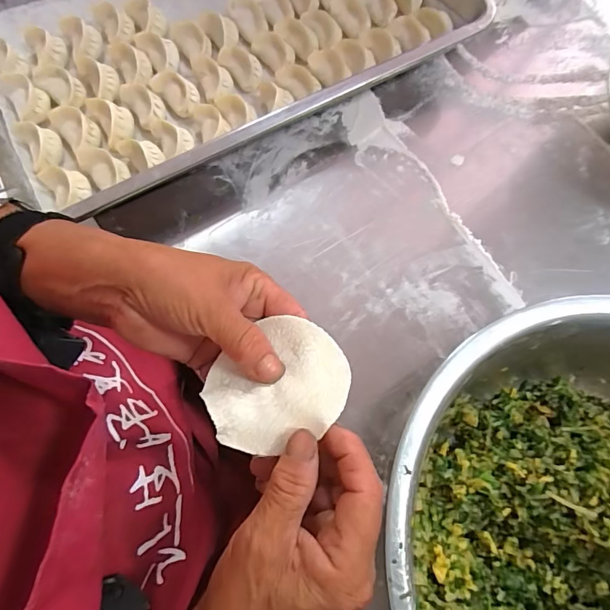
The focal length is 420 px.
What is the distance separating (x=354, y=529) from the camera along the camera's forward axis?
18.8 centimetres

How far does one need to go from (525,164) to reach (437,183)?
0.294 ft

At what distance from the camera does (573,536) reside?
0.873 ft

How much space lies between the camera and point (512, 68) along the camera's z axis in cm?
44.5

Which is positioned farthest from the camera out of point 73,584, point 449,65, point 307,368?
point 449,65

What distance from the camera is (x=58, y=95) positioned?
15.32 inches

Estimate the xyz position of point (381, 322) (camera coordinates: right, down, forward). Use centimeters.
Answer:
(6.2, 1.4, 34.8)

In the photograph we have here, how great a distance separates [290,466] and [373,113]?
0.358 m

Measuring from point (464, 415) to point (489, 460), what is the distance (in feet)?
0.105

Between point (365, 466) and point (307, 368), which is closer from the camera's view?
point (365, 466)

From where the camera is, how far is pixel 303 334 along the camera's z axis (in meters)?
0.235

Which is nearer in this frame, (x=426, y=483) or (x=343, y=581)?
(x=343, y=581)

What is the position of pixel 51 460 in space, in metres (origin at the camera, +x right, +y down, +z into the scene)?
(-0.126, 0.077, 0.207)

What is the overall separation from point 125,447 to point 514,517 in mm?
258

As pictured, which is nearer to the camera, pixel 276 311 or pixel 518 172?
pixel 276 311

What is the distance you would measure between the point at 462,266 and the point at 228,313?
0.234m

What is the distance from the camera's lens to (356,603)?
0.179 meters

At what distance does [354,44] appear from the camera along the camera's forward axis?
0.415 meters

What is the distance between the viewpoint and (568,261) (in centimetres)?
37.5

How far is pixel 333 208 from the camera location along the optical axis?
0.382 meters

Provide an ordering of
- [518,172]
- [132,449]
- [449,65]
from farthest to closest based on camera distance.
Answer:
[449,65], [518,172], [132,449]

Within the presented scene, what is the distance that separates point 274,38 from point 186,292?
13.20 inches

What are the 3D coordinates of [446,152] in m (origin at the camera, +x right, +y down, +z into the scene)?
(0.137, -0.149, 0.408)
